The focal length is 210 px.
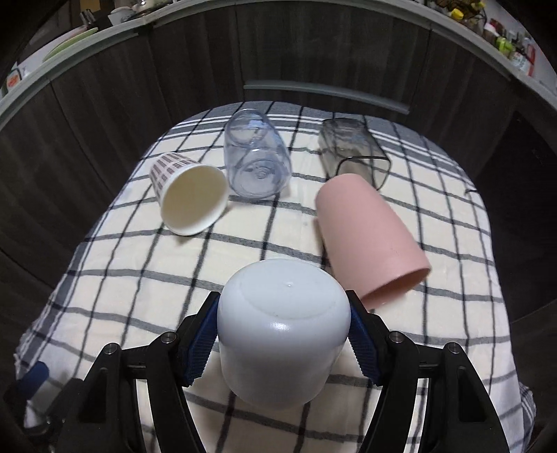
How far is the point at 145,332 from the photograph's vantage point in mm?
156

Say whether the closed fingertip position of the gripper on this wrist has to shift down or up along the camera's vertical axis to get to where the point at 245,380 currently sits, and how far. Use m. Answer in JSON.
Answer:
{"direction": "down", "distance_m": 0.032}

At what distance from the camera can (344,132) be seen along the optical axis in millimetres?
222

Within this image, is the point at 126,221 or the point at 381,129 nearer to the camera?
the point at 126,221

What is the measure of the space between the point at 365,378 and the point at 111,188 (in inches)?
34.10

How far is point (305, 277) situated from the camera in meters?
0.10

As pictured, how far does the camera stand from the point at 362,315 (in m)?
0.09

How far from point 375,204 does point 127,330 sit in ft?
0.82

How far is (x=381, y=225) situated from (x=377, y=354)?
0.321ft

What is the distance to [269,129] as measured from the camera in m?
0.21

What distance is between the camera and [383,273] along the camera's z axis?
0.12 m

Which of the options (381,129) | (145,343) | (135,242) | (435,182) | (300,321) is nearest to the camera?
(300,321)

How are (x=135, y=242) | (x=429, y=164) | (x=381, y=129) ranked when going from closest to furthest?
(x=135, y=242) → (x=429, y=164) → (x=381, y=129)

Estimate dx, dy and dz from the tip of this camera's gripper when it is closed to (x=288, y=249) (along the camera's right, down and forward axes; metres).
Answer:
(0.005, -0.028, 0.076)

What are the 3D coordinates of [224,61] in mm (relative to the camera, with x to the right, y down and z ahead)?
(-200, -623, 536)

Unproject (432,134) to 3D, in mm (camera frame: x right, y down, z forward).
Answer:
(556, -391, 581)

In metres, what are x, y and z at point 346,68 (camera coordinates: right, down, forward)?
(0.202, -0.540, 0.494)

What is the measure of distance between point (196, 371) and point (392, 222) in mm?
149

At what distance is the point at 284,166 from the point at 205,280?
13.1 cm

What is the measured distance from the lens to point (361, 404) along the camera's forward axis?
0.13 m

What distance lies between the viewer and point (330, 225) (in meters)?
0.17

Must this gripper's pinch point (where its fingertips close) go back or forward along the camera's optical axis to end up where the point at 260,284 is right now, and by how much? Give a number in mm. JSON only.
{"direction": "back", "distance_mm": 37}

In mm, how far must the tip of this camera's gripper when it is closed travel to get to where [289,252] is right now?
78

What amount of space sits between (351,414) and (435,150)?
43.1 centimetres

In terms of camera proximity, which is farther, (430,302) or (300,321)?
(430,302)

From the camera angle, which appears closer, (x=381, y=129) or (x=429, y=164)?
(x=429, y=164)

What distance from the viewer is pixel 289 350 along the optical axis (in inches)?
2.99
